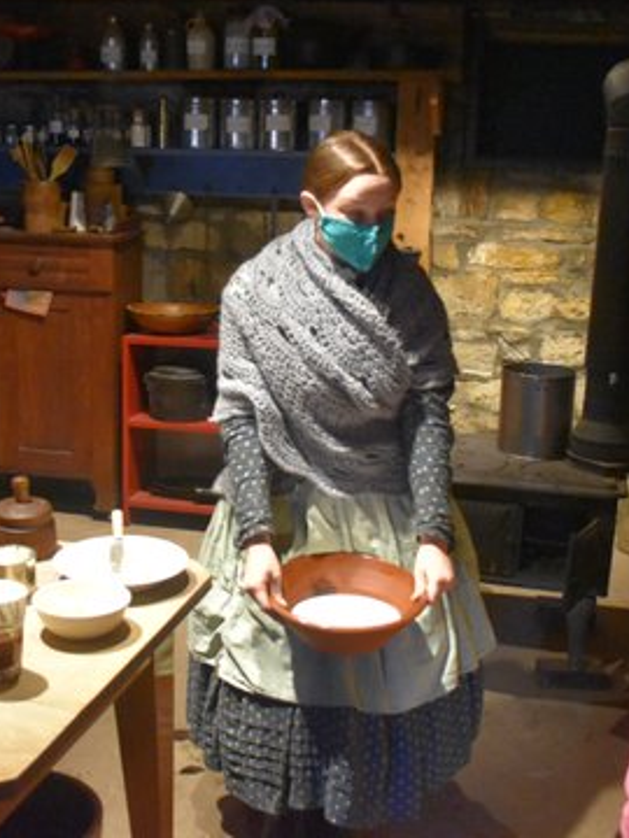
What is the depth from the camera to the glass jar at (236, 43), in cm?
393.6
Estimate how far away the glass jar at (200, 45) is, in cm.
396.3
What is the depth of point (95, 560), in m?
1.673
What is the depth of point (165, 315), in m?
3.967
